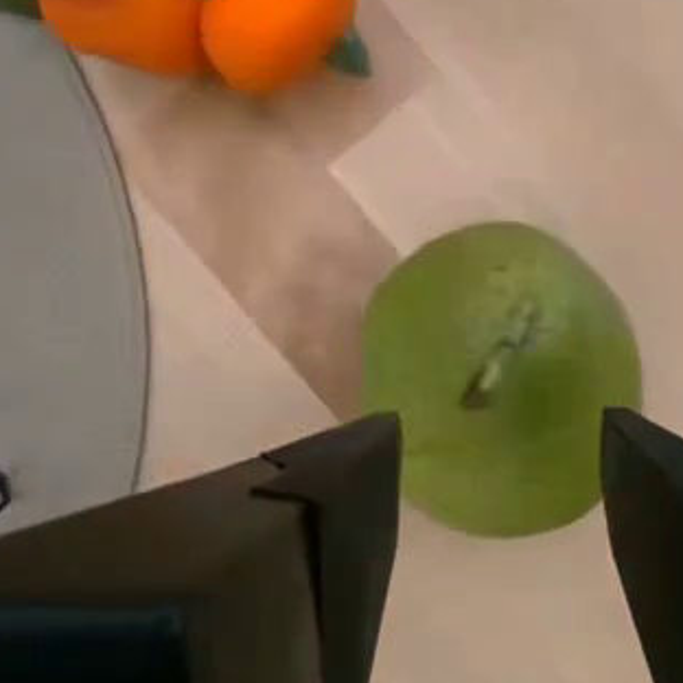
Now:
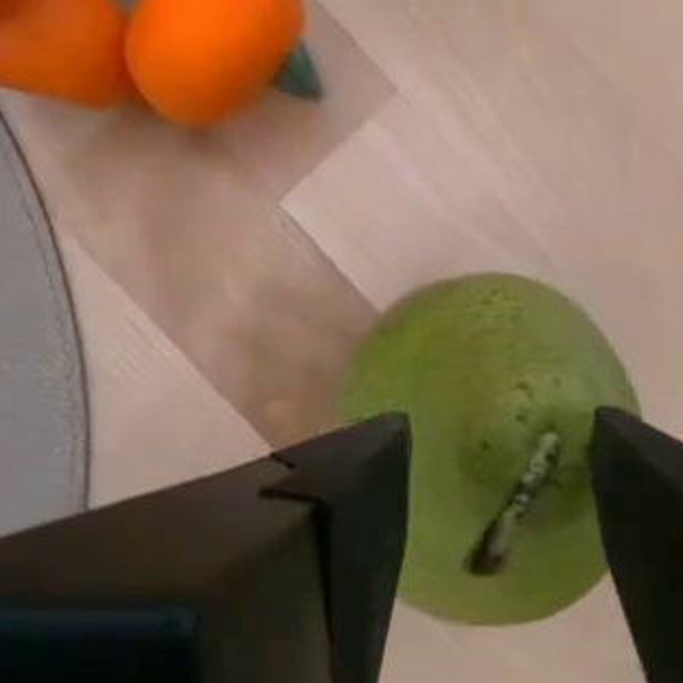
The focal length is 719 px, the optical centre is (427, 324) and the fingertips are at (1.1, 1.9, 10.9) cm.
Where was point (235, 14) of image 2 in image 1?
out of view
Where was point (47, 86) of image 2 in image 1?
[132, 58]
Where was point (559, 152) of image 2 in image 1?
[584, 132]
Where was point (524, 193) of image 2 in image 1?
[551, 169]
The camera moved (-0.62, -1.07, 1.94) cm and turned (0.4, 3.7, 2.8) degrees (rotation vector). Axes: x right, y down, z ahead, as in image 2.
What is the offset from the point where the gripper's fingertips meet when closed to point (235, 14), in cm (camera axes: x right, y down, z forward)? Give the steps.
Same point in image 1: out of view, so can't triangulate
Depth by eye ≈ 14.0 cm
Right of the camera = (x − centre x) × depth / focal length = (235 − 427) × 14.0 / 719 = -3.7 cm
Down from the camera = (y − centre y) × depth / focal length = (14 − 324) × 14.0 / 719 = -6.0 cm
Offset = (right, down, depth) − fingertips = (-3.7, -6.0, 14.0) − (1.1, 1.9, 10.9) = (-4.8, -7.9, 3.1) cm
Is that point where the fingertips would close? no
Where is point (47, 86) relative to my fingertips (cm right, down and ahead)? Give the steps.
Same point in image 1: (132, 58)
Lens distortion: small
Without the rotation = (132, 58) rotated by (-0.4, -3.7, -2.8) degrees = (64, 72)
Parallax in x = 64 − 47 = 17 px
Pixels from centre = 64 − 427 = -363 px
Depth = (focal length × move right − pixels from centre × move ahead) / parallax = (719 × (-0.62) − (-363) × 1.94) / 17 = (-445.78 − (-704.22)) / 17 = 258.44 / 17 = 15.2 cm
Right of the camera = (x − centre x) × depth / focal length = (47 − 427) × 15.2 / 719 = -8.0 cm
Down from the camera = (y − centre y) × depth / focal length = (86 − 324) × 15.2 / 719 = -5.0 cm
Offset = (right, down, depth) − fingertips = (-8.0, -5.0, 15.2) − (1.1, 1.9, 10.9) = (-9.1, -6.9, 4.3) cm
Is that point where the fingertips would close? no
